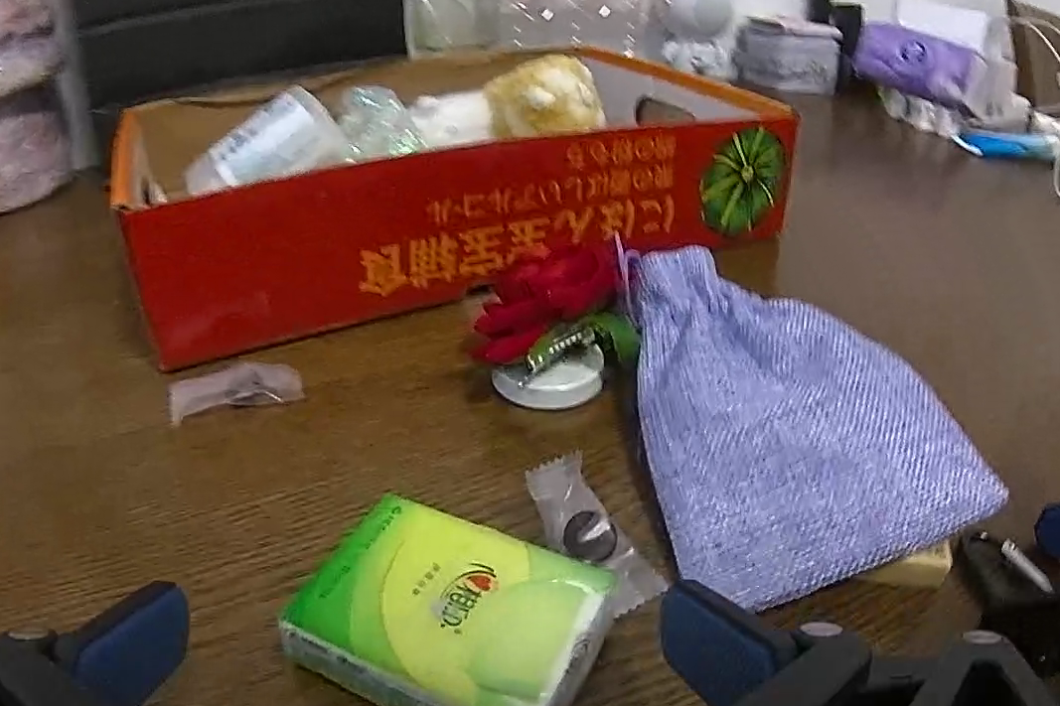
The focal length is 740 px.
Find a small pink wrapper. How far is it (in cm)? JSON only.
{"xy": [231, 391], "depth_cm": 27.1}
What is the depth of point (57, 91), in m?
0.53
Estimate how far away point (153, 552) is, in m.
0.21
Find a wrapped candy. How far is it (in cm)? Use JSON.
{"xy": [589, 535], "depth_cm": 19.3}
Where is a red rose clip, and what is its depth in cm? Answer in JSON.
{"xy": [549, 307], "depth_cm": 23.4}
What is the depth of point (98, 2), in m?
0.45
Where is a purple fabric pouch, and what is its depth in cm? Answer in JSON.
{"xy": [788, 426], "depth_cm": 19.5}
